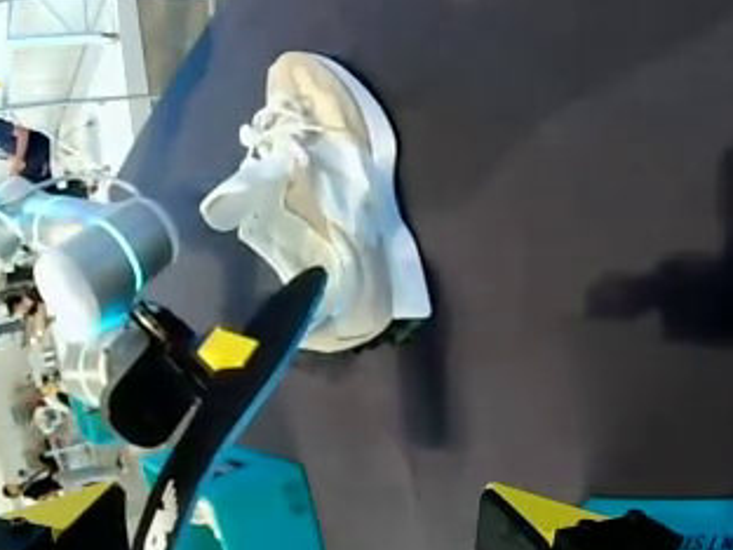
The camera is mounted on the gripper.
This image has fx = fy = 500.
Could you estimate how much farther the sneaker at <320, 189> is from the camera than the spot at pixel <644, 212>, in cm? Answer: Roughly 10.1 centimetres
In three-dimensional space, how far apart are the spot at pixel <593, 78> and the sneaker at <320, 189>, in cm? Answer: Roughly 22.0 centimetres
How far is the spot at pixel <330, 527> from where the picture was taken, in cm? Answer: Roughly 60.1 centimetres
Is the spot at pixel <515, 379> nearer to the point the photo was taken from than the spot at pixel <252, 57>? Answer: Yes
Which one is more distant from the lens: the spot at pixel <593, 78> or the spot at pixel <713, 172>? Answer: The spot at pixel <593, 78>
